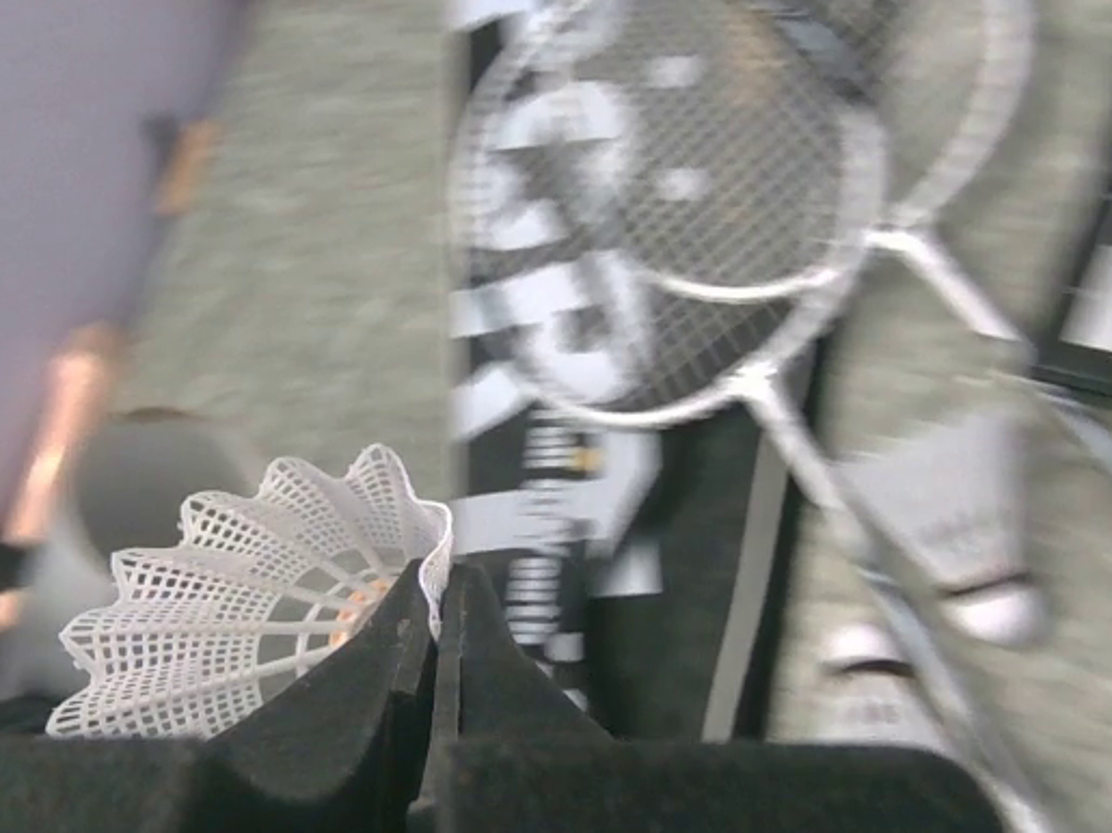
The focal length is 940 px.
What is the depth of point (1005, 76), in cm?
36.2
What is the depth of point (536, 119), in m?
0.505
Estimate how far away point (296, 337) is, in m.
0.598
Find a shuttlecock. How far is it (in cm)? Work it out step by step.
Pixel: (940, 488)
Opposite edges: (924, 434), (1010, 644)
Apparent span = sqrt((1010 - 924)^2 + (644 - 434)^2) = 227 px
Physical span ≈ 8.1 cm
Distance = focal length * physical span / apparent span = 940 * 8.1 / 227 = 33.5 cm
